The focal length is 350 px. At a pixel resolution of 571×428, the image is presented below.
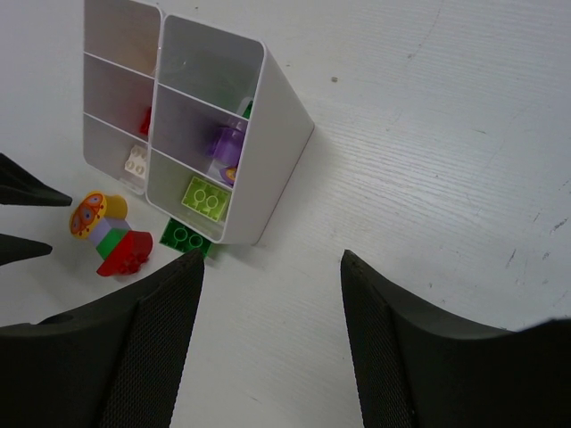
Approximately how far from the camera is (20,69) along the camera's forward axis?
52.3 centimetres

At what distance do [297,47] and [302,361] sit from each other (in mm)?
320

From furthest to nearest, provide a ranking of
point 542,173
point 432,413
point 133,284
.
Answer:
1. point 542,173
2. point 133,284
3. point 432,413

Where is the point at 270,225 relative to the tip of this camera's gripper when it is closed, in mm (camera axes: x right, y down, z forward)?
(-9, -11, 207)

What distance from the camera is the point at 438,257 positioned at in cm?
30.0

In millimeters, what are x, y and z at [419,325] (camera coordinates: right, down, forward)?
(28, 22, 73)

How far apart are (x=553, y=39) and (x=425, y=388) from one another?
0.351m

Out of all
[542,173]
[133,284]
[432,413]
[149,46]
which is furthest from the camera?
[149,46]

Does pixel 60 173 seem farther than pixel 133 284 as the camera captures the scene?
Yes

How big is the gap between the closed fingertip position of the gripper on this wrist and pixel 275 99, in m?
0.155

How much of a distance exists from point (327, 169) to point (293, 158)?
0.036 meters

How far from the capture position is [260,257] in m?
0.356

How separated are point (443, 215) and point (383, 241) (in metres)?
0.056

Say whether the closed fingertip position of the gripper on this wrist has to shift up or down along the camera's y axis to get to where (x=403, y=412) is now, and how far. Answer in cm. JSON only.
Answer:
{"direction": "down", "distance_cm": 2.6}

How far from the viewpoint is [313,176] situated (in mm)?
347

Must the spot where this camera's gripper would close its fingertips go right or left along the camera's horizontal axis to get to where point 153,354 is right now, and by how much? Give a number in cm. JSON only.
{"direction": "left", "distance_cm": 3.0}

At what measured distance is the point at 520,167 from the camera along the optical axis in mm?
287

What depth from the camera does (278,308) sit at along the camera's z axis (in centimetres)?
34.3

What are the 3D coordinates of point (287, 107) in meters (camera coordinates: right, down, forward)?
(0.002, -0.091, 0.285)

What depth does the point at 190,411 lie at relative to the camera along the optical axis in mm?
363

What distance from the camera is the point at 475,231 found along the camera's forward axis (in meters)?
0.293

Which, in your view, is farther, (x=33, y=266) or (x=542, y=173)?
(x=33, y=266)

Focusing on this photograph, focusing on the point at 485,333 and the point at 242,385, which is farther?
the point at 242,385

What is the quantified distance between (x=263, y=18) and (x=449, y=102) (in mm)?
223

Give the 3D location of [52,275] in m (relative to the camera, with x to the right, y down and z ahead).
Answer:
(-0.305, 0.074, 0.452)

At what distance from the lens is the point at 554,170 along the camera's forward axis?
0.278 meters

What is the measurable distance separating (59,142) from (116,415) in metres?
0.507
